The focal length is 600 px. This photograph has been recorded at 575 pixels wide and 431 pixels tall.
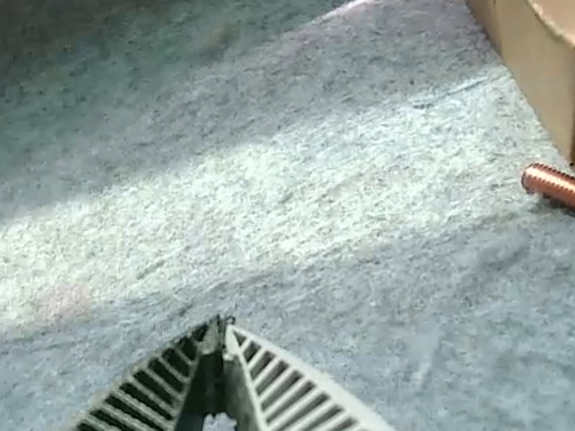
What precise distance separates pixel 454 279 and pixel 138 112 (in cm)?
17.8

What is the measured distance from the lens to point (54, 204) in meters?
0.28

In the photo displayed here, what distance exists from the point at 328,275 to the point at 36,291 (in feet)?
0.42

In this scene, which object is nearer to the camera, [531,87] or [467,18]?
[531,87]

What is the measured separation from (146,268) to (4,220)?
0.09 m

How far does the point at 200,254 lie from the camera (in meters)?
0.23

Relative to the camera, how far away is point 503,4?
21.3cm

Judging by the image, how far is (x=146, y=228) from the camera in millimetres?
252

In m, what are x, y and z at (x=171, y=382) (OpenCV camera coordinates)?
(-0.022, 0.031, 0.110)

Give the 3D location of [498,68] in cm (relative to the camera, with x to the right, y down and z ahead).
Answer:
(8.2, -5.7, 24.2)

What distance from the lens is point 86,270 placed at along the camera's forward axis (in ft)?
0.82

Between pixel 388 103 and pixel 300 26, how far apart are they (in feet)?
0.24

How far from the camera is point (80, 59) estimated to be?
342 millimetres

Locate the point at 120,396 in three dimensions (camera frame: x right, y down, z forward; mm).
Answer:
(-28, 30, 99)

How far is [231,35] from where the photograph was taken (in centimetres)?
31.0

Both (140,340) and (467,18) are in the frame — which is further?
(467,18)

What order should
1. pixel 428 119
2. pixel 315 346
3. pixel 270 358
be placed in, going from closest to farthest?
pixel 270 358 < pixel 315 346 < pixel 428 119

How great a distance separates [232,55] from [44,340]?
0.16m

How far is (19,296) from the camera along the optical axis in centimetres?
25.3

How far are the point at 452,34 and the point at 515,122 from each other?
5.7 centimetres

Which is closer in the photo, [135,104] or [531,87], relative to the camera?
[531,87]

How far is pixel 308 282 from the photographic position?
21.3 cm

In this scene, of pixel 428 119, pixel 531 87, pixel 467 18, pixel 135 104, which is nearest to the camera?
pixel 531 87
